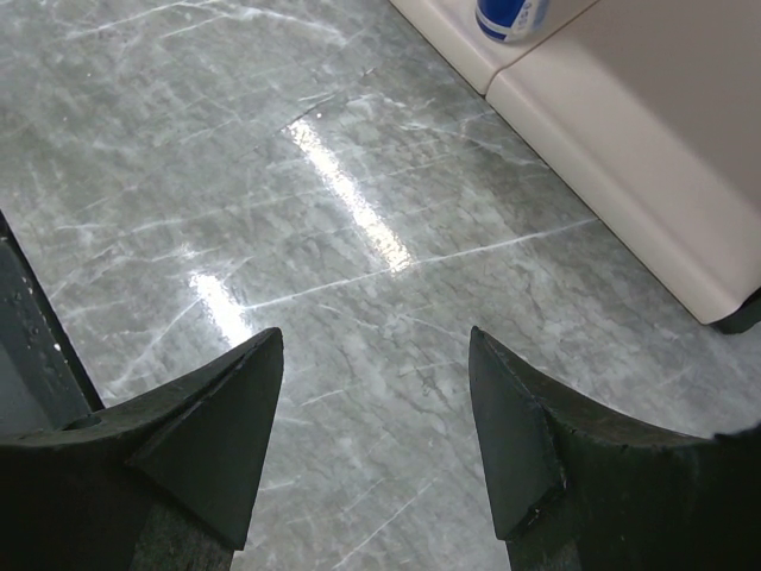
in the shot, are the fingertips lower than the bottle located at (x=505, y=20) yes
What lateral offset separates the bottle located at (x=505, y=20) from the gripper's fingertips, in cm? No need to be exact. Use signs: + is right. 9
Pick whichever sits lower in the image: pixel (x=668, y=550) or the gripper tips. pixel (x=668, y=550)
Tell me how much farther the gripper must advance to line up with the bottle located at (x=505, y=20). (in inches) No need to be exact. 11
